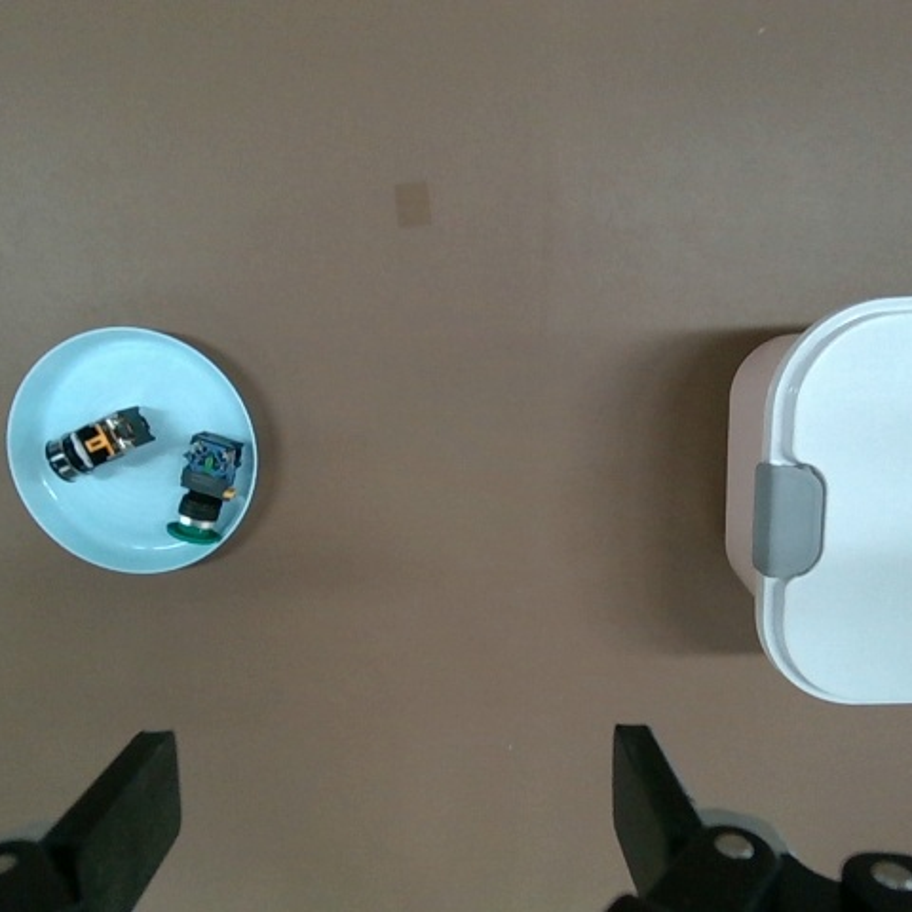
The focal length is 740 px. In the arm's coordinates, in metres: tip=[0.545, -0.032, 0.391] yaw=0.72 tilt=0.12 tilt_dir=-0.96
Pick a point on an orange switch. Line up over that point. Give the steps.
Orange switch: pixel (95, 445)
Spot straight below the gripper: (440, 435)
Gap right in the image ~ -0.243 m
Gap up in the image ~ 0.005 m
Image right, in the arm's axes = (cos(yaw), sin(yaw)) = (cos(0.72), sin(0.72)) = (0.752, 0.659)
Image up, in the arm's axes = (-sin(yaw), cos(yaw)) = (-0.659, 0.752)
Move = gap right * image right + gap up * image up = -0.243 * (0.752, 0.659) + 0.005 * (-0.659, 0.752) = (-0.186, -0.156) m
Goal = tip + move = (0.545, -0.032) + (-0.186, -0.156) = (0.359, -0.188) m
Distance to move = sqrt((-0.186)**2 + (-0.156)**2) = 0.243 m
Already lined up (within 0.02 m)? 0.243 >= 0.02, so no
